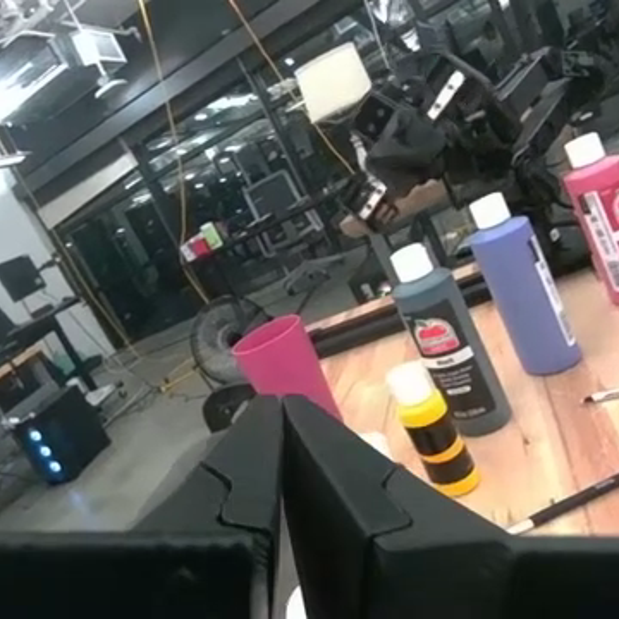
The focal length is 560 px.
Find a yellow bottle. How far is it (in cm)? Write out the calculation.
Location: (423, 406)
Edge pixels: (400, 365), (463, 494)
Size in the image = sqrt((463 - 400)^2 + (494 - 365)^2) = 144 px
Physical size: about 10.1 cm
Distance from the camera = focal length * physical size / size in the image = 560 * 10.1 / 144 = 39.3 cm
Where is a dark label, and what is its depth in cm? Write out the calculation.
Location: (446, 349)
Edge pixels: (427, 309), (474, 417)
Size in the image = sqrt((474 - 427)^2 + (417 - 309)^2) = 118 px
Physical size: about 9.8 cm
Distance from the camera = focal length * physical size / size in the image = 560 * 9.8 / 118 = 46.5 cm
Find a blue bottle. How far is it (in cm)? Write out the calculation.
Location: (506, 250)
Edge pixels: (484, 199), (559, 372)
Size in the image = sqrt((559 - 484)^2 + (372 - 199)^2) = 189 px
Physical size: about 16.5 cm
Distance from the camera = focal length * physical size / size in the image = 560 * 16.5 / 189 = 48.9 cm
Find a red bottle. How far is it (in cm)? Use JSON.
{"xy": [609, 212], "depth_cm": 49.1}
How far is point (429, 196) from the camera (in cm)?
181.7
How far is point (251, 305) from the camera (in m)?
3.502
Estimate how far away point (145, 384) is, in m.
4.581
